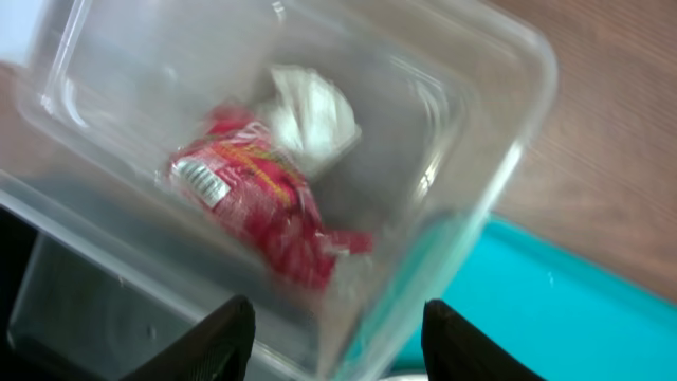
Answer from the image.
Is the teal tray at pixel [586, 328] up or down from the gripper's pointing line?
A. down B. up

A

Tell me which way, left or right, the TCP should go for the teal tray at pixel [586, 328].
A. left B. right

B

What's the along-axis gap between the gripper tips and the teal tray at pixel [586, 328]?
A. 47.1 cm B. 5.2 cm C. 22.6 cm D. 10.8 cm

D

